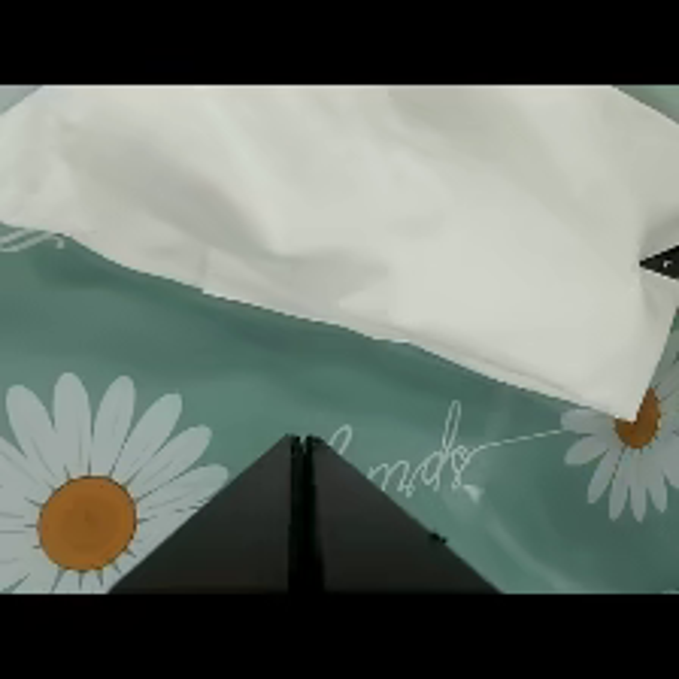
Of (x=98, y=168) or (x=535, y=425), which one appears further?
(x=535, y=425)

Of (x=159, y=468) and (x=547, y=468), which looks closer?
(x=159, y=468)

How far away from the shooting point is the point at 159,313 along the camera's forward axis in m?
0.30

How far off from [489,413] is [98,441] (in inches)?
7.84

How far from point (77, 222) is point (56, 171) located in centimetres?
2.1

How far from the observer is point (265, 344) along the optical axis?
32.4 centimetres

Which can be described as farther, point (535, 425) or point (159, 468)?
point (535, 425)

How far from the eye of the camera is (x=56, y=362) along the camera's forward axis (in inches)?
11.22

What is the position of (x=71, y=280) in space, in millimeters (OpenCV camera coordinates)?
(-97, -28, 287)

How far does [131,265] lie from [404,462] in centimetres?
16.0

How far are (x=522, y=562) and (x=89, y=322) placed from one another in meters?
0.26

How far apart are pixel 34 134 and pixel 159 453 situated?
0.13 metres

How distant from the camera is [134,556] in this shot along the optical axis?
299mm

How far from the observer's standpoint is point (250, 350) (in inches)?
12.64

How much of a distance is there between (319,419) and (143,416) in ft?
0.27

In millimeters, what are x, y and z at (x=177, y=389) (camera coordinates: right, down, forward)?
(-58, 16, 307)

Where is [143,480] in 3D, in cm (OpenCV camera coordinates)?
(-7.1, 5.3, 30.0)

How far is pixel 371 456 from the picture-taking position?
34.9 cm

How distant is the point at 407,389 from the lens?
358 mm

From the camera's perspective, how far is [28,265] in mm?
280

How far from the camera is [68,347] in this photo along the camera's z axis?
0.29 metres
